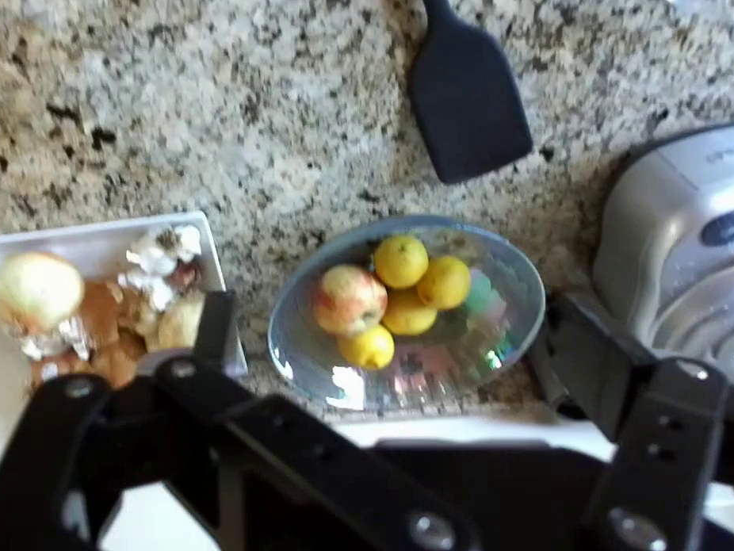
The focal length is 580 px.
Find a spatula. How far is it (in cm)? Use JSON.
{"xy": [462, 86], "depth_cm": 55.0}
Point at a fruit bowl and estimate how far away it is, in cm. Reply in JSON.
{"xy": [479, 335], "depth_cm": 67.4}
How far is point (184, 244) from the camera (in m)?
0.66
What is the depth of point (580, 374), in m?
0.14
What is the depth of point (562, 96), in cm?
57.2
